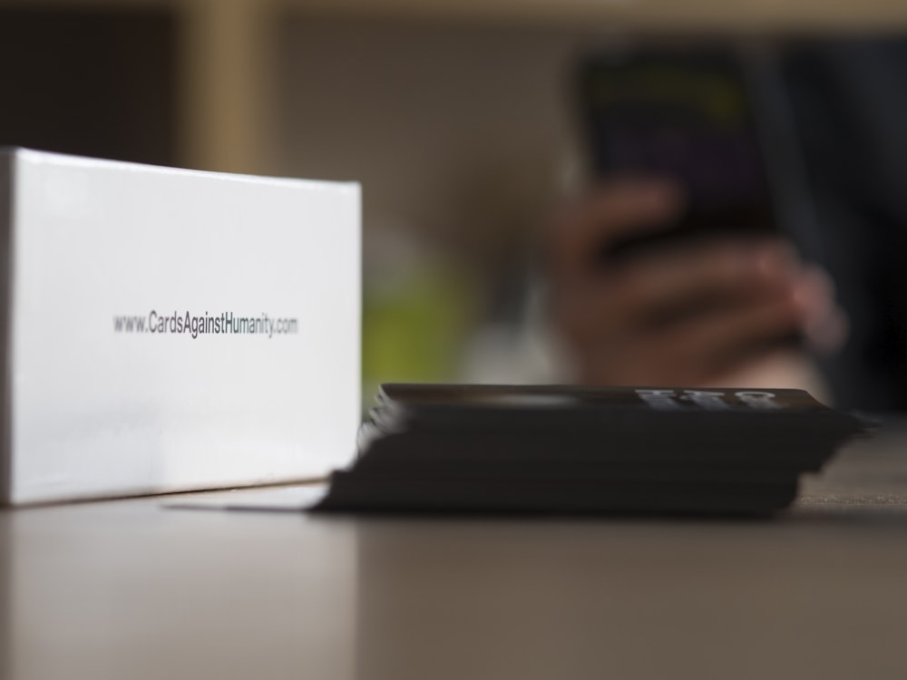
the smartphone distance from lens: 85.1 cm
